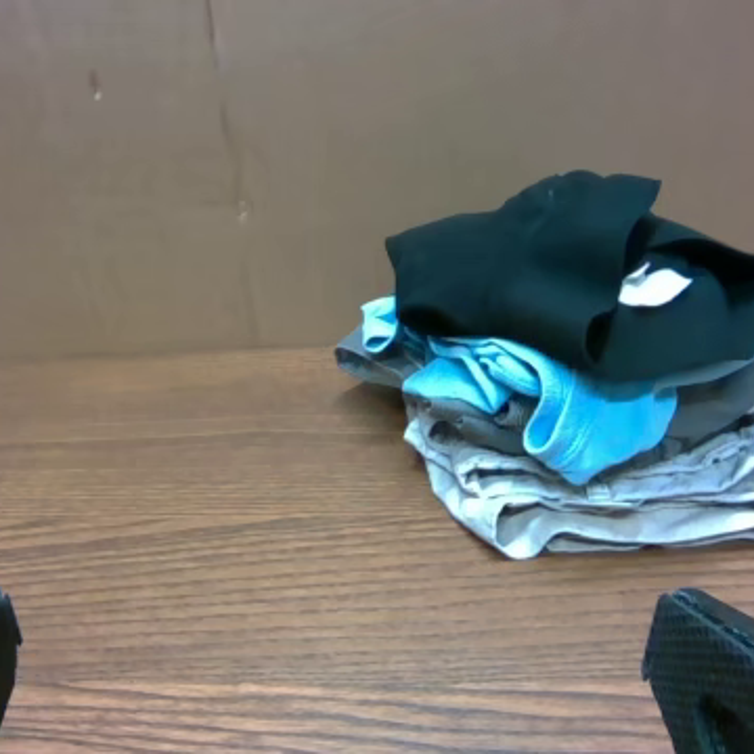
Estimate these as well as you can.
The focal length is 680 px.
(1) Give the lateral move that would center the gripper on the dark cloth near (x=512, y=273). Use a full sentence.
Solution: For the fingers to line up with the dark cloth near (x=512, y=273), the hand should shift 3.9 inches to the right.
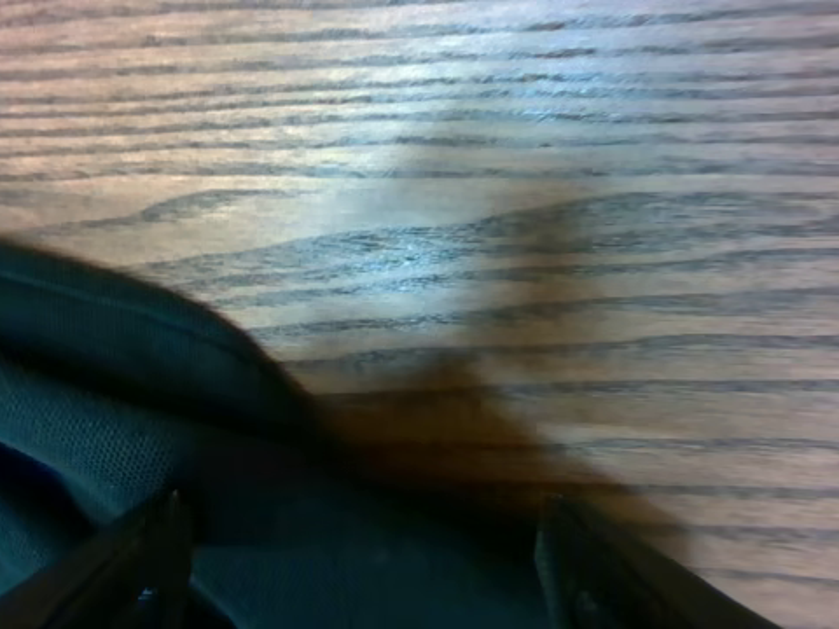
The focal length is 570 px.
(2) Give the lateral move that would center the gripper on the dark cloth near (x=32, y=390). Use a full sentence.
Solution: For the fingers to line up with the dark cloth near (x=32, y=390), the hand should shift 2.8 inches to the left.
